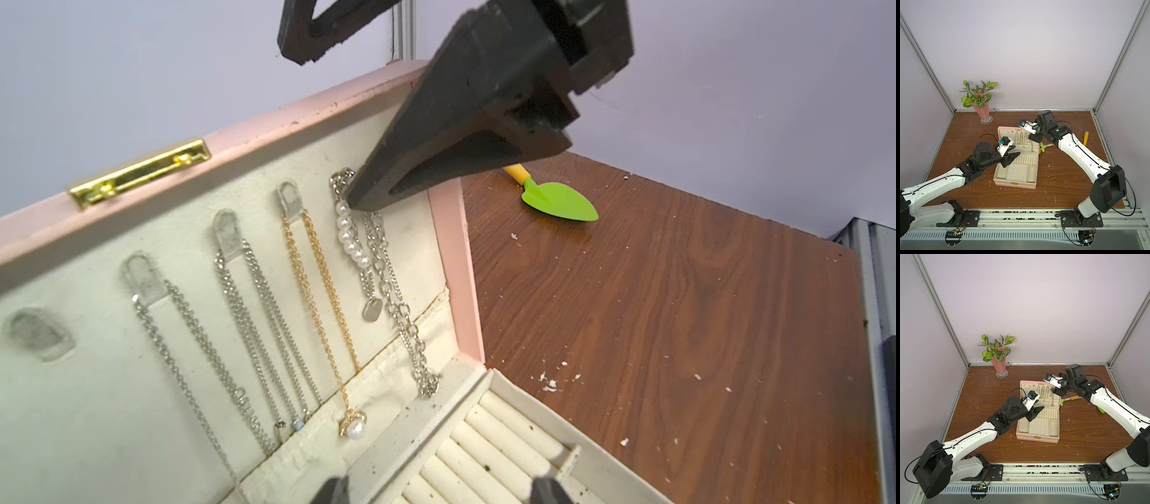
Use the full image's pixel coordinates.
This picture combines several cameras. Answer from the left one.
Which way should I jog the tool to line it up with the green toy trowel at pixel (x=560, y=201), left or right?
Right.
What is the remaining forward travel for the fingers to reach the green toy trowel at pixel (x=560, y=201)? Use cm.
~40.8 centimetres.
